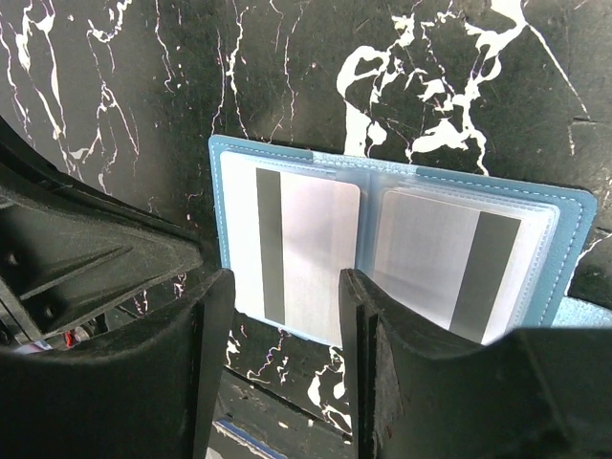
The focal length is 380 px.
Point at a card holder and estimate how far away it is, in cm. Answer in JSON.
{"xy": [476, 252], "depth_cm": 14.3}
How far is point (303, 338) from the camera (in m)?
0.215
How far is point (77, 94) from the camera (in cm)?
21.7
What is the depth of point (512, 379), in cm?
3.9
